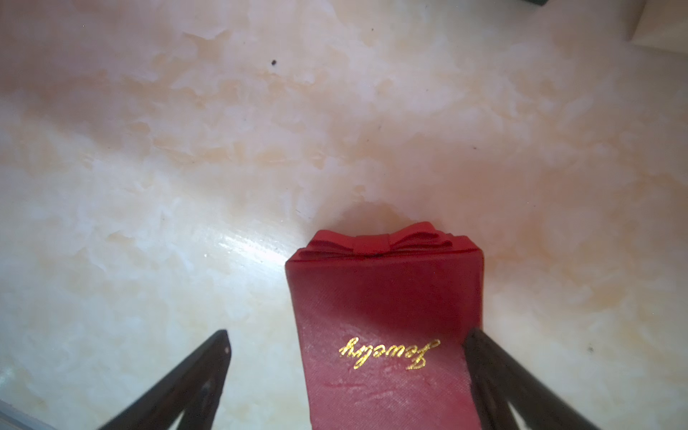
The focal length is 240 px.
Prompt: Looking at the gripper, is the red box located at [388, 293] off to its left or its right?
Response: Going by the photo, right.

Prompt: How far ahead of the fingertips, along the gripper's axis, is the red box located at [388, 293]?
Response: It's 1.2 centimeters.

